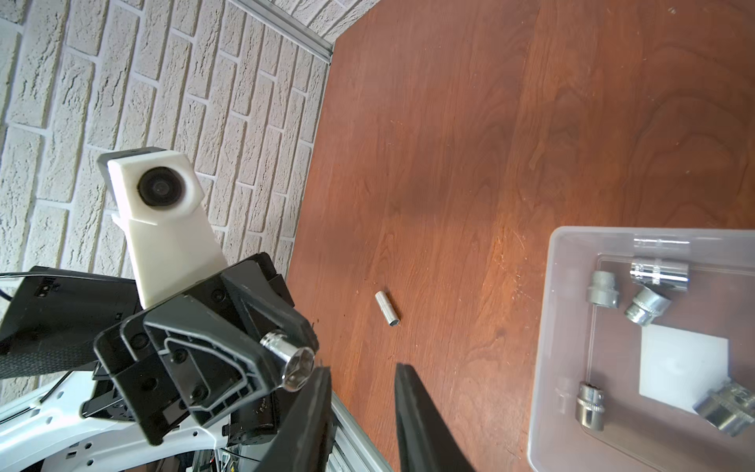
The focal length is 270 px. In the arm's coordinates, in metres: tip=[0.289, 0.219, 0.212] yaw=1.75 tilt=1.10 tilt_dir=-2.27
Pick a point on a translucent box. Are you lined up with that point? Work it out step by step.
Translucent box: pixel (543, 326)
Spot straight below the gripper: (560, 346)
Offset right in the image ≈ 0.013 m, ignoring height (the point only appears left of the landing spot because of the viewpoint)
Offset up in the image ≈ 0.016 m
Image right, in the arm's axes = (cos(yaw), sin(yaw)) = (cos(1.75), sin(1.75)) = (-0.178, 0.984)
Image up, in the arm's axes = (-sin(yaw), cos(yaw)) = (-0.984, -0.178)
Move = offset right × image right + offset up × image up = 0.013 × (-0.178, 0.984) + 0.016 × (-0.984, -0.178) = (-0.018, 0.010) m
Target = tip + move = (0.289, 0.219) + (-0.018, 0.010) = (0.271, 0.229) m
Distance to move = √((-0.018)² + 0.010²) = 0.021 m
Lined up (within 0.02 m)? 0.021 ≥ 0.02, so no
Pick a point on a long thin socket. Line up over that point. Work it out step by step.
Long thin socket: pixel (387, 308)
Spot straight below the gripper: (560, 346)
Offset right in the image ≈ -0.197 m
Offset up in the image ≈ 0.031 m
Image right, in the arm's axes = (cos(yaw), sin(yaw)) = (cos(1.75), sin(1.75)) = (-0.178, 0.984)
Image up, in the arm's axes = (-sin(yaw), cos(yaw)) = (-0.984, -0.178)
Move = offset right × image right + offset up × image up = -0.197 × (-0.178, 0.984) + 0.031 × (-0.984, -0.178) = (0.005, -0.199) m
Target = tip + move = (0.289, 0.219) + (0.005, -0.199) = (0.294, 0.020) m
Distance to move = √(0.005² + (-0.199)²) = 0.199 m
Lined up before the move (within 0.02 m)? 0.199 ≥ 0.02, so no
